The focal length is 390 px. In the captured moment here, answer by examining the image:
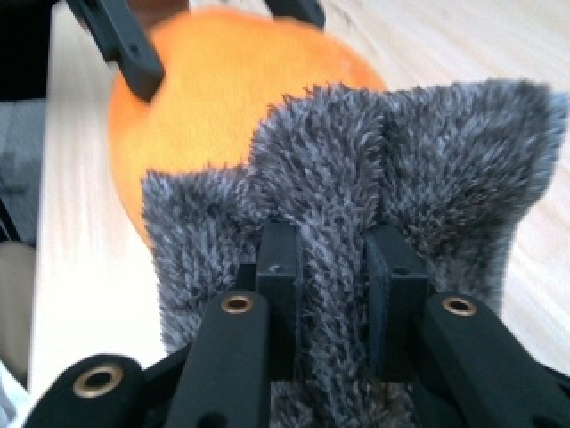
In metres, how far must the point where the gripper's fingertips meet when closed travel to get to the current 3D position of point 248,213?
0.03

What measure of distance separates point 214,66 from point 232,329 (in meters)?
0.10

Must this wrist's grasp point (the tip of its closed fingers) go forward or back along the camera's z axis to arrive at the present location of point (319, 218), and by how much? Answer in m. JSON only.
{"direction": "back", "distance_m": 0.027}

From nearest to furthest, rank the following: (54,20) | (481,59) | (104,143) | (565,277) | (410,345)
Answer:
(410,345), (565,277), (104,143), (481,59), (54,20)

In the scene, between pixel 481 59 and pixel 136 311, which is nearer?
pixel 136 311

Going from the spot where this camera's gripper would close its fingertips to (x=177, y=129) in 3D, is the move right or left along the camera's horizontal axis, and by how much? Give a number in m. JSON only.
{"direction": "left", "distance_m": 0.045}

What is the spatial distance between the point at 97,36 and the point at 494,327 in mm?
158

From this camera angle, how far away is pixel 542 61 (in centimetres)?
29.0

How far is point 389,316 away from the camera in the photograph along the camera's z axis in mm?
73

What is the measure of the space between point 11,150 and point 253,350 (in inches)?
63.59

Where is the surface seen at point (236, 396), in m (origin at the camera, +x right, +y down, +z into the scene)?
(-0.006, 0.023, 0.049)

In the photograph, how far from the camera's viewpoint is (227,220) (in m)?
0.09

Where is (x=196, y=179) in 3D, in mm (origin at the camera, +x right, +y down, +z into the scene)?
(-20, -8, 88)

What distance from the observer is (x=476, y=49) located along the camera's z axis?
0.31 meters

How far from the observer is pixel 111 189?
0.23 metres

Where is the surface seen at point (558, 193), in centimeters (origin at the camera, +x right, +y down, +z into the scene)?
(14.8, -1.1, 20.8)

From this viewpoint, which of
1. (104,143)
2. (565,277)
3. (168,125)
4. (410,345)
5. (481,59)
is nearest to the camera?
(410,345)

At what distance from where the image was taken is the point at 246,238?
9.2 cm

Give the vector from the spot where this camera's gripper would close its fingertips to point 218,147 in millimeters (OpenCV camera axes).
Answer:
(-30, -30, 10)

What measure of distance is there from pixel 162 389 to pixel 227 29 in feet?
0.41

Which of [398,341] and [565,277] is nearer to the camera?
[398,341]

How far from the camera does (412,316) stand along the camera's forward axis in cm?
7.3

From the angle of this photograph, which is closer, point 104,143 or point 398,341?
point 398,341

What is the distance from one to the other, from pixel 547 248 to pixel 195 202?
179 mm

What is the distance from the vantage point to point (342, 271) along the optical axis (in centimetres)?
8.4

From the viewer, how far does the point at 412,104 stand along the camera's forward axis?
0.08m
